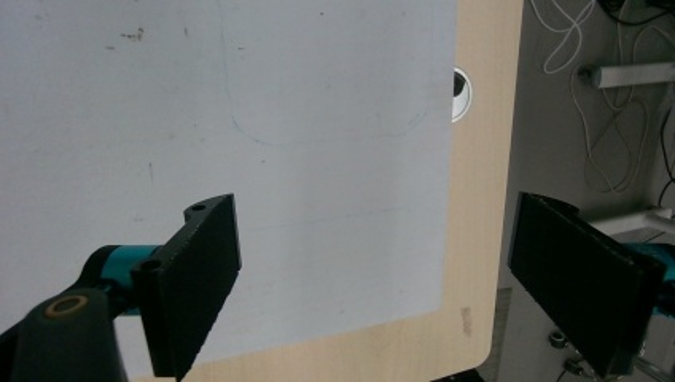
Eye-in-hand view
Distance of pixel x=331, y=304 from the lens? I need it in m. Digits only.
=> 0.343
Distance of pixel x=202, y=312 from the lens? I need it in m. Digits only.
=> 0.079
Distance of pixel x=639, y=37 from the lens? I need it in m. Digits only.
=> 1.258
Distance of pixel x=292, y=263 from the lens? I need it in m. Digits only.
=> 0.320
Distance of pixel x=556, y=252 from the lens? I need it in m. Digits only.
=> 0.085
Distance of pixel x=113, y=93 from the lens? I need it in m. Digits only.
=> 0.247
